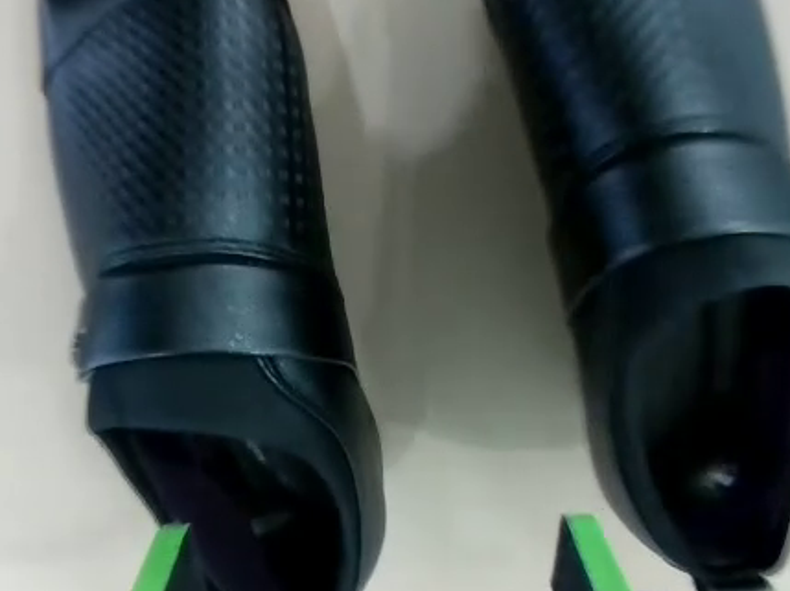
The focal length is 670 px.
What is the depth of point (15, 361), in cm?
26.6
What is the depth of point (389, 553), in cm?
30.7
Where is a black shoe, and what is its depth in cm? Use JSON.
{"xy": [231, 413], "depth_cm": 15.6}
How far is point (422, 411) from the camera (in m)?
0.26
